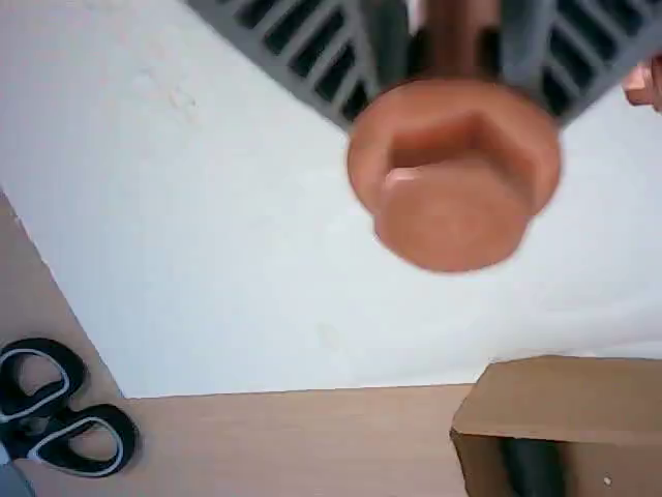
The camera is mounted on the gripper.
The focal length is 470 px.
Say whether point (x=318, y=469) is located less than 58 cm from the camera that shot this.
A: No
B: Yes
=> B
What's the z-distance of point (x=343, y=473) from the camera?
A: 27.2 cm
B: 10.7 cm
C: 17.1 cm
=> A
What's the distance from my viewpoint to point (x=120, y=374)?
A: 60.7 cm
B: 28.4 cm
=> B
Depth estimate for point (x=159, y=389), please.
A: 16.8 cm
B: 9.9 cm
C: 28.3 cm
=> C
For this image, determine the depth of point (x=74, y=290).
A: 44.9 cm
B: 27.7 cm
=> B
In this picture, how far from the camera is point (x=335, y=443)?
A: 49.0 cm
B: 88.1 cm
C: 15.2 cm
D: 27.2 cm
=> D
